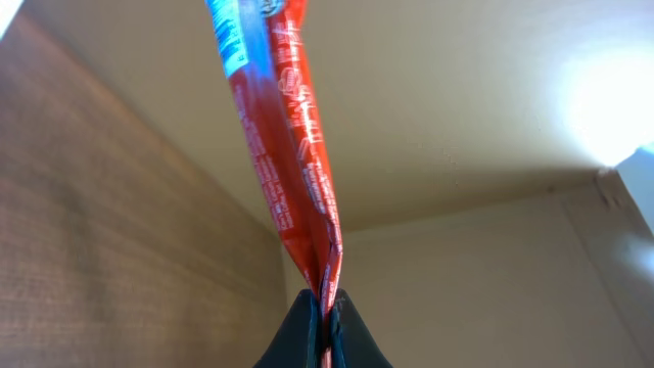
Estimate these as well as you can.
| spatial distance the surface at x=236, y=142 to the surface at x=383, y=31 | 19 centimetres |
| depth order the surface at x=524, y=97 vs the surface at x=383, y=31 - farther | the surface at x=524, y=97 |
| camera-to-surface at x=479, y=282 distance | 69 centimetres |
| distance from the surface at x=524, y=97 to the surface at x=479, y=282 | 46 centimetres |
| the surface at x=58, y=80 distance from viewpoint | 21 centimetres |
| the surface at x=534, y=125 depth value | 43 centimetres |
